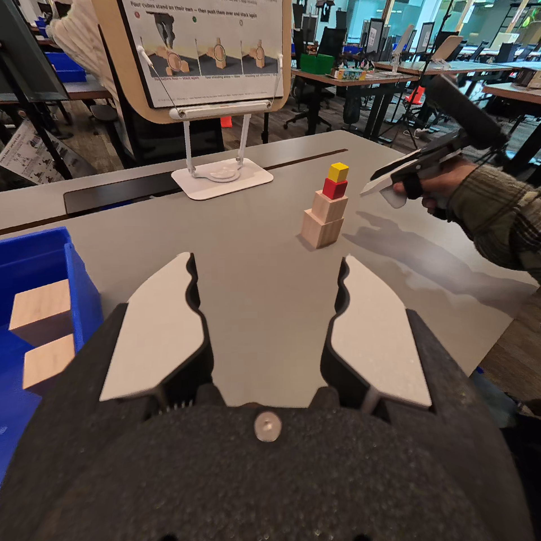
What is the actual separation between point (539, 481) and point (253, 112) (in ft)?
2.208

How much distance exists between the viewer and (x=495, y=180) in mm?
302

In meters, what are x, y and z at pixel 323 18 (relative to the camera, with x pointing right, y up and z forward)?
(1.155, 5.457, 4.909)

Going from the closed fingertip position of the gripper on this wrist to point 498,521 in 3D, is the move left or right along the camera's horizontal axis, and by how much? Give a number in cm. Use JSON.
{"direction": "right", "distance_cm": 4.2}

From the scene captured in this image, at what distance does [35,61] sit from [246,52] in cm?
85.9

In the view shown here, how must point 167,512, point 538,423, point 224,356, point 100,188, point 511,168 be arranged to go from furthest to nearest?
1. point 511,168
2. point 100,188
3. point 538,423
4. point 224,356
5. point 167,512

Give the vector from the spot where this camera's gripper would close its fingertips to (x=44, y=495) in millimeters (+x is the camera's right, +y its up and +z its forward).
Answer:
(-41, -52, -101)

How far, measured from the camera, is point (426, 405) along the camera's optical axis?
2.28 inches

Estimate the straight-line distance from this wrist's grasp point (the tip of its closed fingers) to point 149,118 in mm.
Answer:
414

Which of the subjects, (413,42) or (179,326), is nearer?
(179,326)

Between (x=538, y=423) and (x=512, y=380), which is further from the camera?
(x=512, y=380)

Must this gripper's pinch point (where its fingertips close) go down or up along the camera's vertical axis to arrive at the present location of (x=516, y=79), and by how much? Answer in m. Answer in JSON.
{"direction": "up", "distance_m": 1.207}

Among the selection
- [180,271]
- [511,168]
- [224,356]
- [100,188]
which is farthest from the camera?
[511,168]

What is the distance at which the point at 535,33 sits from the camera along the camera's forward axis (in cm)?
409.1

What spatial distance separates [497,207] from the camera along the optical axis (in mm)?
301

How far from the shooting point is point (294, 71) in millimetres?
2349

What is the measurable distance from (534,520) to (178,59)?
71.6 centimetres

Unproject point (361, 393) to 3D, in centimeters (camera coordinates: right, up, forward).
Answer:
(2.6, -3.5, 6.4)

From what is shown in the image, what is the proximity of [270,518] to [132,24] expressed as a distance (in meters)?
0.533

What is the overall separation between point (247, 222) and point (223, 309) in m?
0.207

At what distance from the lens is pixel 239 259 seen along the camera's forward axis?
1.255 feet

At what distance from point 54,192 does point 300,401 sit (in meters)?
0.644

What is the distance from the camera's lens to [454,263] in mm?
403

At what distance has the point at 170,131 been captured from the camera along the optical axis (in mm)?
1144

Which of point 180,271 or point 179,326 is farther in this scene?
point 180,271

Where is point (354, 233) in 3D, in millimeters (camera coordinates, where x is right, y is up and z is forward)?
(167, 74, 449)

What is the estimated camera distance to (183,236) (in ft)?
1.358
